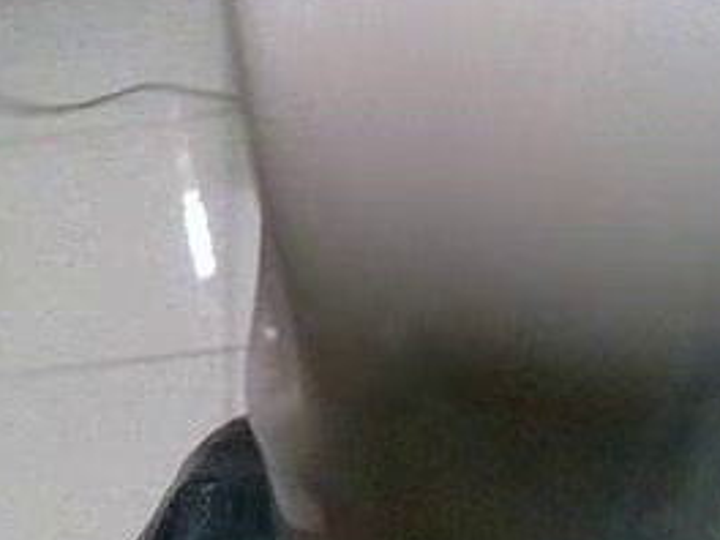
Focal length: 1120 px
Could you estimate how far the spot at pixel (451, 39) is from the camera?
6.0 centimeters
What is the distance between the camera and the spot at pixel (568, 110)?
5.9 centimeters
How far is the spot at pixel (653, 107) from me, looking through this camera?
5.9 centimeters
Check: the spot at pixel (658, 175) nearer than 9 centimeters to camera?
yes
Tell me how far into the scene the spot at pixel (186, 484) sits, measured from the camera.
6.8 centimeters
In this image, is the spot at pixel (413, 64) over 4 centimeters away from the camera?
yes
